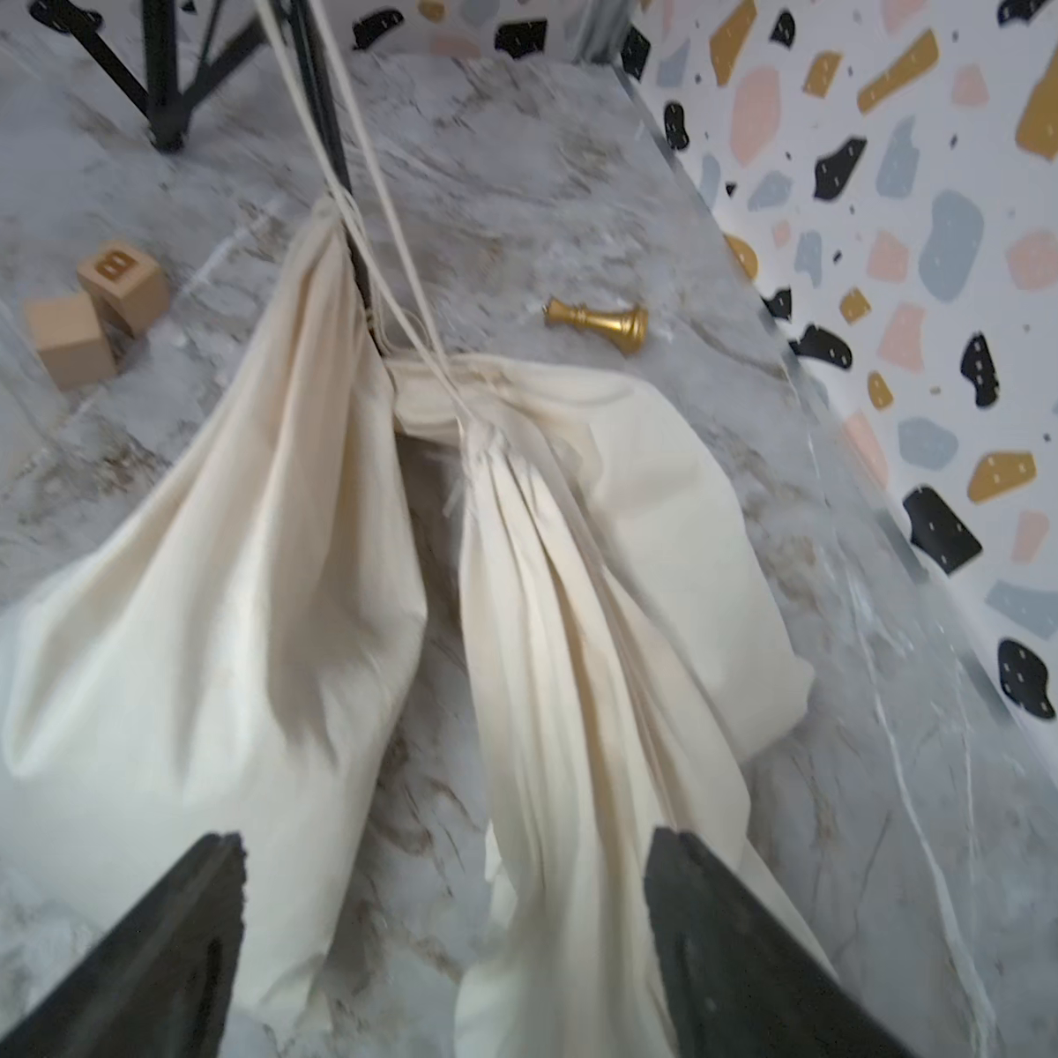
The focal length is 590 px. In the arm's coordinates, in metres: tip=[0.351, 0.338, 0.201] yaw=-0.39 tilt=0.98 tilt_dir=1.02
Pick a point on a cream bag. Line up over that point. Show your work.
Cream bag: at (179, 696)
Spot straight below the gripper: (352, 866)
Offset right in the picture ≈ -0.063 m
Offset up in the picture ≈ 0.039 m
Picture right, in the arm's axes = (cos(yaw), sin(yaw)) = (cos(-0.39), sin(-0.39)) = (0.925, -0.380)
Picture up, in the arm's axes = (-sin(yaw), cos(yaw)) = (0.380, 0.925)
Move = offset right · picture right + offset up · picture up = -0.063 · (0.925, -0.380) + 0.039 · (0.380, 0.925) = (-0.043, 0.060) m
Goal = tip + move = (0.351, 0.338) + (-0.043, 0.060) = (0.308, 0.398) m
Length of the move = √((-0.043)² + 0.060²) = 0.074 m
Lined up to begin with (within 0.02 m)? 0.074 ≥ 0.02, so no
